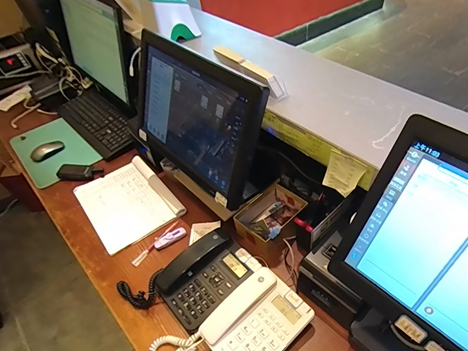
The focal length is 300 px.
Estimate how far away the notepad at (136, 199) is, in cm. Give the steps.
Opposite edges: (92, 226), (165, 184)
Physical size ≈ 24.4 cm
Size in pixels = √((165 - 92)² + (226 - 184)²) = 84 px
Depth = focal length · physical size / size in pixels = 300 · 24.4 / 84 = 87.1 cm
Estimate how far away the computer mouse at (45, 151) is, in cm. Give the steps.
Opposite edges: (31, 159), (62, 142)
Physical size ≈ 12.4 cm
Size in pixels = √((62 - 31)² + (159 - 142)²) = 35 px
Depth = focal length · physical size / size in pixels = 300 · 12.4 / 35 = 106.3 cm
